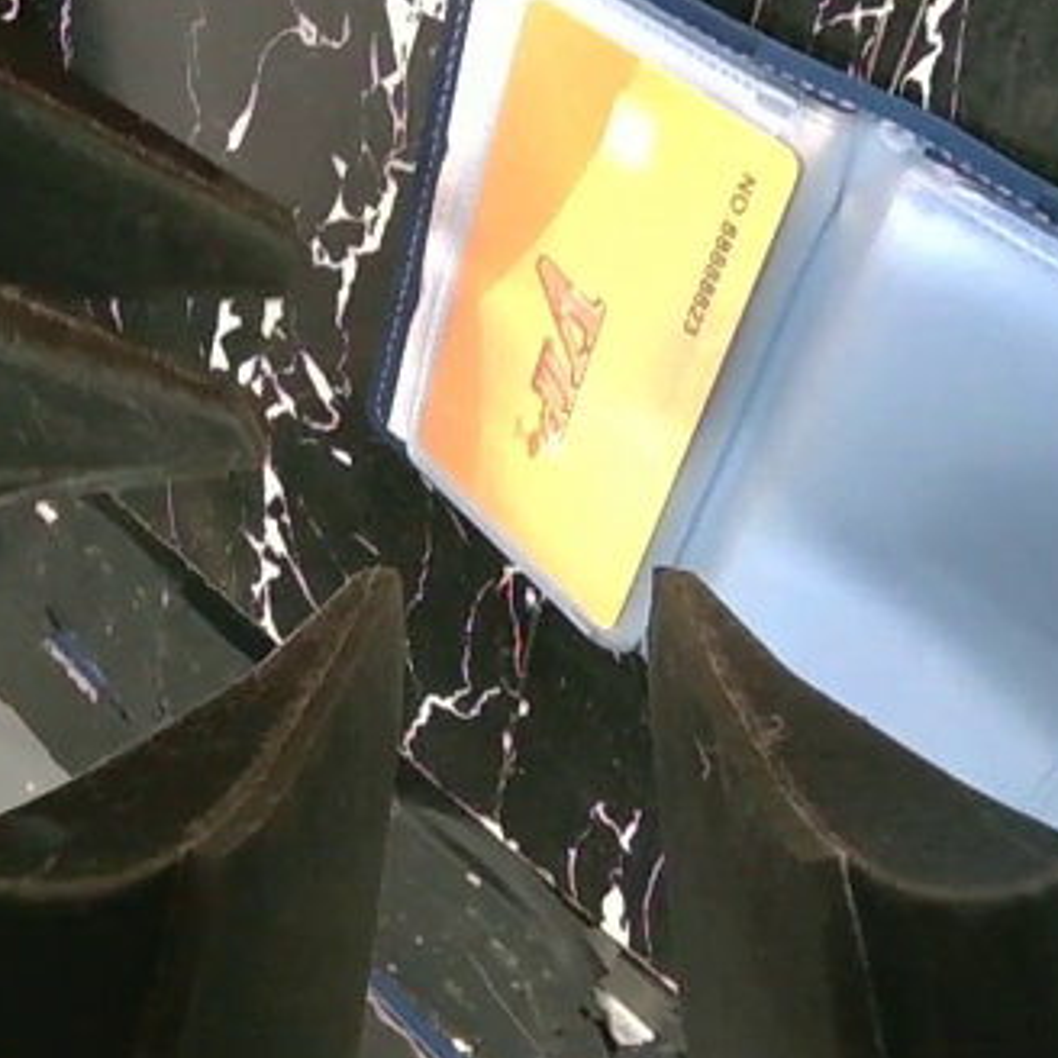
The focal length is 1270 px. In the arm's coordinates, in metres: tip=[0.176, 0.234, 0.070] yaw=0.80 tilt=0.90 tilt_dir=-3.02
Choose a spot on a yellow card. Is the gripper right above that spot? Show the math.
Yellow card: at (633, 201)
Spot straight below the gripper: (752, 492)
Offset right in the image ≈ -0.023 m
Offset up in the image ≈ 0.039 m
Image right, in the arm's axes = (cos(yaw), sin(yaw)) = (cos(0.80), sin(0.80)) = (0.697, 0.717)
Image up, in the arm's axes = (-sin(yaw), cos(yaw)) = (-0.717, 0.697)
Move = offset right × image right + offset up × image up = -0.023 × (0.697, 0.717) + 0.039 × (-0.717, 0.697) = (-0.044, 0.011) m
New position = tip + move = (0.176, 0.234) + (-0.044, 0.011) = (0.132, 0.245) m
Length of the move = √((-0.044)² + 0.011²) = 0.045 m
Lined up (within 0.02 m)? 0.045 ≥ 0.02, so no
